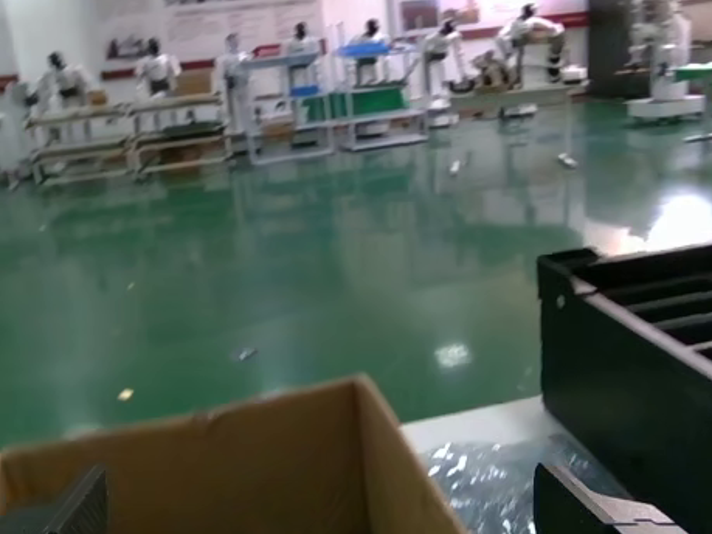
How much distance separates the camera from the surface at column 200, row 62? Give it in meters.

6.564m.

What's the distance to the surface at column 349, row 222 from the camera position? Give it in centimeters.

402.1cm.

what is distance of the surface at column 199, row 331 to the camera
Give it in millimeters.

2692mm.

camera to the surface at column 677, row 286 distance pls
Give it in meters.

0.601m.

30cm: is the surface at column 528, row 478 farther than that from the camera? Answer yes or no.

Yes.

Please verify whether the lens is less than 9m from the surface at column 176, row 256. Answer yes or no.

Yes.

